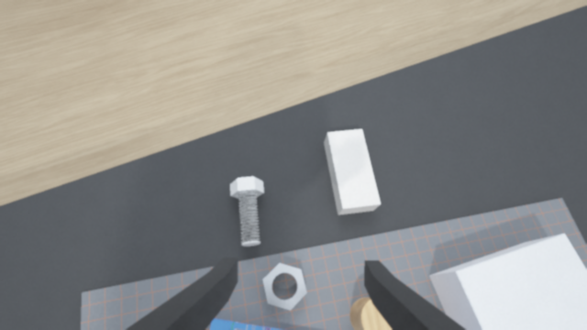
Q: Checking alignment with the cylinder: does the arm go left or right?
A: Right.
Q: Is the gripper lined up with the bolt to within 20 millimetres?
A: No.
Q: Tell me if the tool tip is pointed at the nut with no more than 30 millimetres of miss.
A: No.
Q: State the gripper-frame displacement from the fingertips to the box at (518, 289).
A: Right: 196 millimetres; down: 63 millimetres; forward: 129 millimetres.
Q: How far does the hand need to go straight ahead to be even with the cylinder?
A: ~116 millimetres.
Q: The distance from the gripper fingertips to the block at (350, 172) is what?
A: ~207 millimetres.
